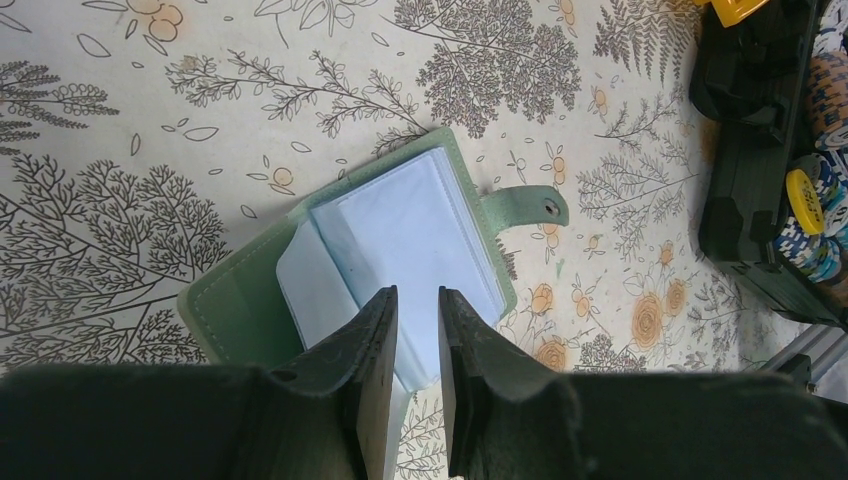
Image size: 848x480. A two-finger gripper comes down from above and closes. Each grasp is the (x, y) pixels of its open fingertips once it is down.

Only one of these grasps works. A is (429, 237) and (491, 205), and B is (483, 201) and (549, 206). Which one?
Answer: B

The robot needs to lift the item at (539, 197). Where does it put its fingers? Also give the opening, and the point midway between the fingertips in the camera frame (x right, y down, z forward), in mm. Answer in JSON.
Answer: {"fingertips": [[506, 147], [530, 266]], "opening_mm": 62, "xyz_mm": [47, -18, 219]}

